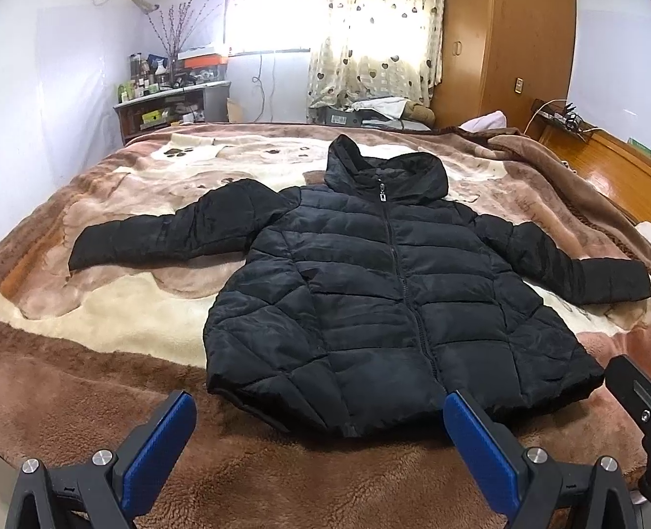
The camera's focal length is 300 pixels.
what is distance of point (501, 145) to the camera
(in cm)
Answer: It's roughly 94.8 centimeters from the lens.
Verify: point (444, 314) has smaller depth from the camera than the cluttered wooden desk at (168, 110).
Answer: yes
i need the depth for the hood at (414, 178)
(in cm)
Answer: The hood at (414, 178) sits about 66.7 centimeters away.
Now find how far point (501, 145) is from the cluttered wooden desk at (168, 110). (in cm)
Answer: I get 199.1 centimeters.
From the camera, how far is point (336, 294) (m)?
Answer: Looks like 0.387 meters.
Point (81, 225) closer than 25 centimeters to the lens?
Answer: no
